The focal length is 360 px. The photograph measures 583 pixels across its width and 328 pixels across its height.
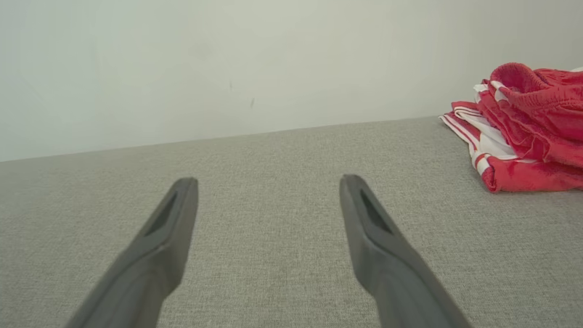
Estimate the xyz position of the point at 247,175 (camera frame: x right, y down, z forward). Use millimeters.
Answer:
(-45, 12, 370)

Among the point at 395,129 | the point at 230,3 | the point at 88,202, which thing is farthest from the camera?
the point at 230,3

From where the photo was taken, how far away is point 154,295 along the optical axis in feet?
0.240

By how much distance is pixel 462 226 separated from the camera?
26.9 cm

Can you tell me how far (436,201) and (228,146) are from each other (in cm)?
26.4

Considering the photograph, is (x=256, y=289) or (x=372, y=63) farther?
(x=372, y=63)

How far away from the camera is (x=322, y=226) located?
0.284 meters

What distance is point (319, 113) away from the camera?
0.665 m

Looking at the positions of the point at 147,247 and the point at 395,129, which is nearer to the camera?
the point at 147,247

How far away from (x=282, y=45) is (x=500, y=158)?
0.406 meters

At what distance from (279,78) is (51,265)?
470 millimetres

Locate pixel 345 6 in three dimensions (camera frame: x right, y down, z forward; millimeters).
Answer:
(86, -254, 587)

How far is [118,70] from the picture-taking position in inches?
25.48

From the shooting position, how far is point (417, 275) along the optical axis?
0.076m

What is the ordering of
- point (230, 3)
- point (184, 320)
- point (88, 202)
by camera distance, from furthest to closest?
point (230, 3) > point (88, 202) > point (184, 320)

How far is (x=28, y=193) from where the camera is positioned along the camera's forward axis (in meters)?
0.379

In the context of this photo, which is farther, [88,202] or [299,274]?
[88,202]

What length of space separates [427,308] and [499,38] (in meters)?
0.654

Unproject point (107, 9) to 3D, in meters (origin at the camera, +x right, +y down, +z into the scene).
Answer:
(-0.312, -0.263, 0.606)

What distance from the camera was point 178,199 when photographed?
0.095 metres

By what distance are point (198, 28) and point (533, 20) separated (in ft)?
1.786

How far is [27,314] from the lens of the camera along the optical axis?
23.2 centimetres

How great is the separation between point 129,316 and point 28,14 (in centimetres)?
75.6
